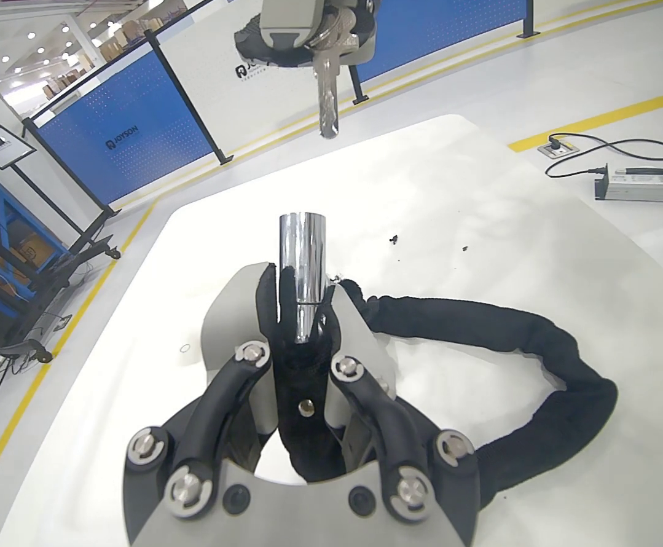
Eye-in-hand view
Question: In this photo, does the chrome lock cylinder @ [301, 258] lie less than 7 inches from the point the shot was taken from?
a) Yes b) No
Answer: a)

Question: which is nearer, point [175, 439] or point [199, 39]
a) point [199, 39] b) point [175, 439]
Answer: b)

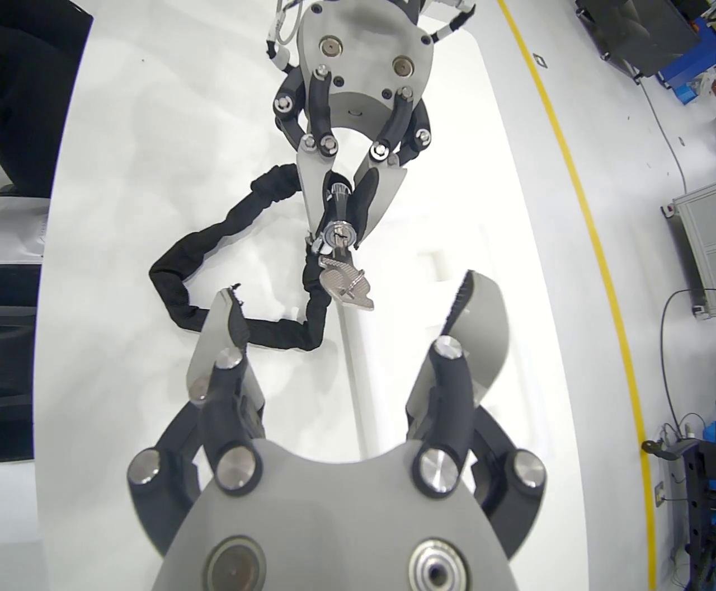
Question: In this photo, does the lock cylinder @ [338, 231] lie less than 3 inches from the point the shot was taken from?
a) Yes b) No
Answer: b)

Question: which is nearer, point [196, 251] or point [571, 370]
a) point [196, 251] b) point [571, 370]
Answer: a)

